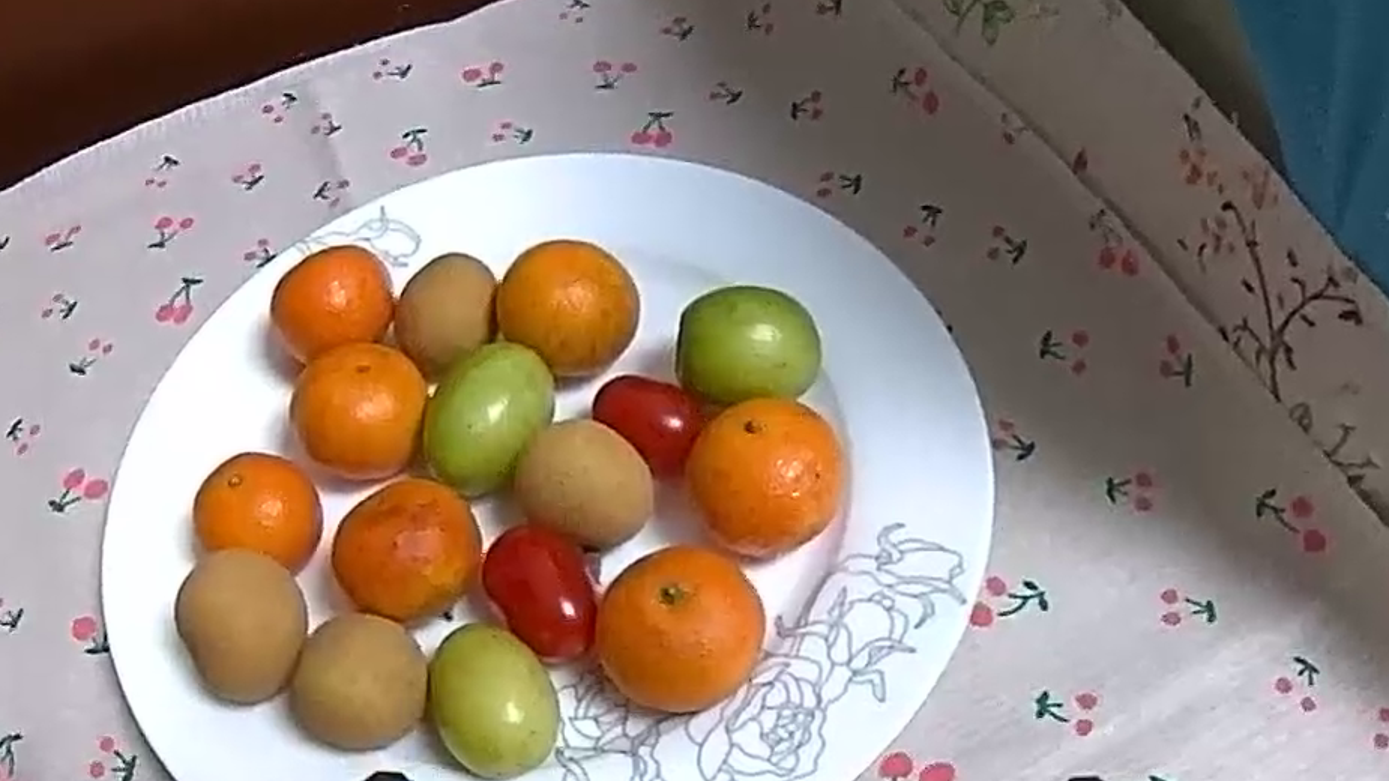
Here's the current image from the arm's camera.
(1) To look directly at the kiwi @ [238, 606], should a person sharing the camera's viewpoint turn left or right?
Solution: left
(2) If the camera were centred on the kiwi and should pan to centre the orange @ [763, 470], which pan direction would be an error, right or left?
Solution: left
(3) Cropping away the upper part of the picture bit by bit, which of the orange @ [763, 470] or the kiwi is the last to remain?
Solution: the kiwi
(4) In image coordinates where y increases downward, which object has the bigger y value: the orange @ [763, 470] or the kiwi?
Solution: the kiwi
